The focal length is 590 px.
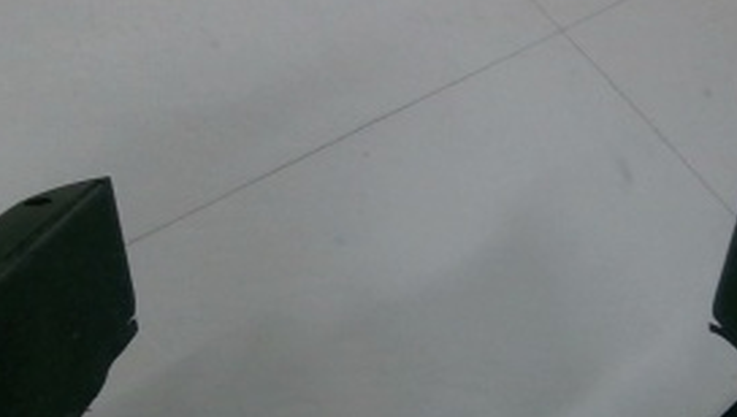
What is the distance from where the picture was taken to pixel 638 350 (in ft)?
0.430

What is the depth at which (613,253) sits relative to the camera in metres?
0.143

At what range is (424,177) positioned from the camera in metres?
0.148

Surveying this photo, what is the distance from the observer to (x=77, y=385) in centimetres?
7.1

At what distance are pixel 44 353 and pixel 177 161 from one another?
81 mm

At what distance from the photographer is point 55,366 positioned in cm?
6.8

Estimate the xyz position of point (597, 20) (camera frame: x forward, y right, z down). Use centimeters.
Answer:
(18.3, 7.1, -5.8)

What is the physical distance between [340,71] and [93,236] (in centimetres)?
9.8

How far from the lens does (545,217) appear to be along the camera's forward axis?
0.478ft

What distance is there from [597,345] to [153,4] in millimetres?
145

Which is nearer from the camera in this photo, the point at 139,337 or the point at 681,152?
the point at 139,337

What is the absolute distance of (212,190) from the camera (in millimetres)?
139

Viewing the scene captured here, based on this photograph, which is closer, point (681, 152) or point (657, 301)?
point (657, 301)

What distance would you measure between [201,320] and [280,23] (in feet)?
0.287

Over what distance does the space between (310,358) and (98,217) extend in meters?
0.059

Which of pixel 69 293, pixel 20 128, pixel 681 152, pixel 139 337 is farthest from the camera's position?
pixel 681 152

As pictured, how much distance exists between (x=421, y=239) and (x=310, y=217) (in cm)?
2.7

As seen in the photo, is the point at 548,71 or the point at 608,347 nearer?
the point at 608,347

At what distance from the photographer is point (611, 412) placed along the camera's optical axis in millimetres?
123

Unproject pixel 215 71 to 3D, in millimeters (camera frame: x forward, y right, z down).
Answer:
(157, -40, -35)

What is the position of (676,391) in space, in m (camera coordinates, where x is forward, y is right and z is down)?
(0.127, 0.069, 0.041)

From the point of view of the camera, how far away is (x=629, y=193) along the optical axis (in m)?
0.152

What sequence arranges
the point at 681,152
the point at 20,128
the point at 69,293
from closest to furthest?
the point at 69,293 < the point at 20,128 < the point at 681,152
